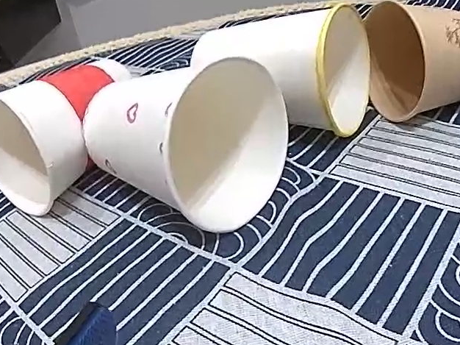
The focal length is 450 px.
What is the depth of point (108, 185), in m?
0.24
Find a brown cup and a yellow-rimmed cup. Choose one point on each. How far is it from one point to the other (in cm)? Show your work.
Brown cup: at (433, 57), depth ≈ 22.3 cm
Yellow-rimmed cup: at (315, 54), depth ≈ 20.9 cm
Difference across the image ≈ 6.3 cm
Depth difference = 22.3 - 20.9 = 1.4 cm
Straight-line distance = √(difference across the image² + depth difference²) = √(6.3² + 1.4²) = 6.5 cm
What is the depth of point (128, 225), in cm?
21.2
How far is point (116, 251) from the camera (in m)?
0.20
